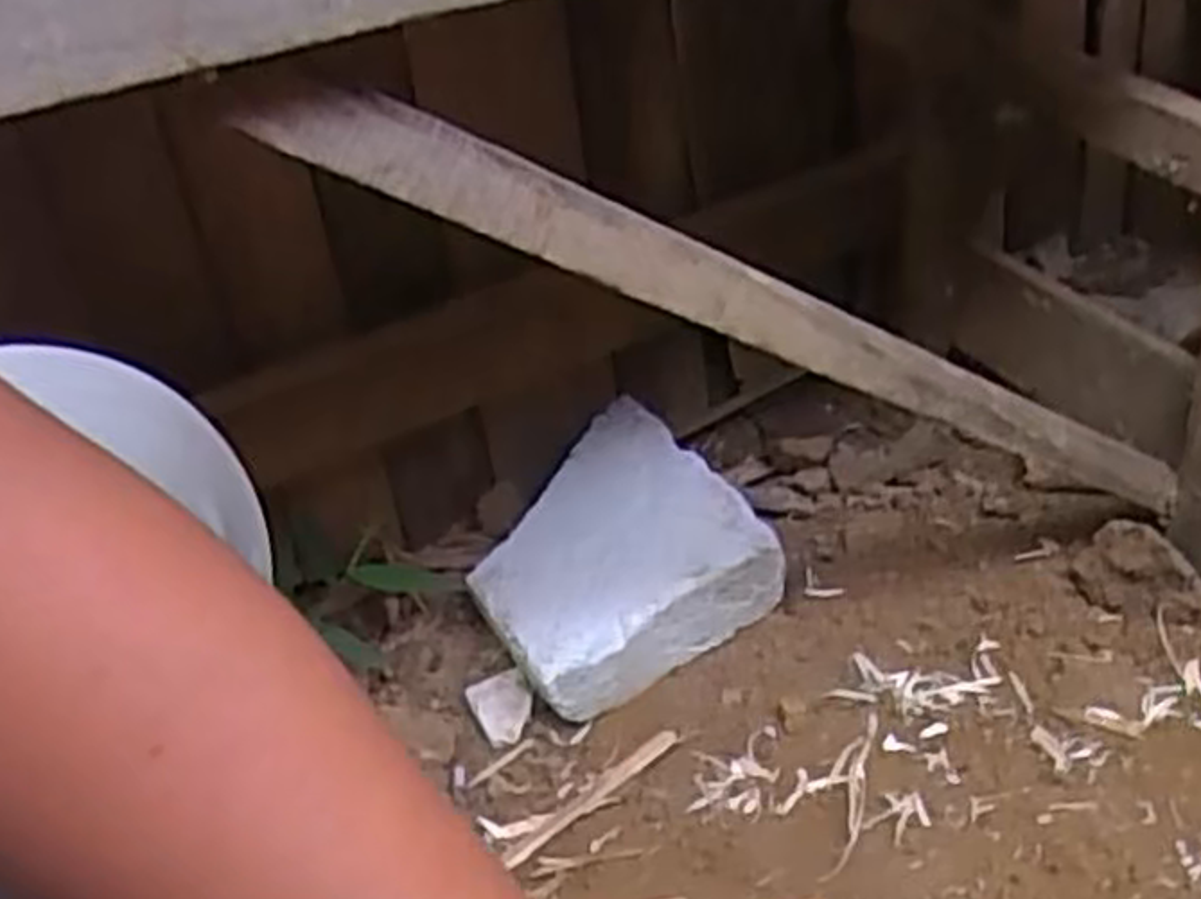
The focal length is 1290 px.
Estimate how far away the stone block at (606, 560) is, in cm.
96.2
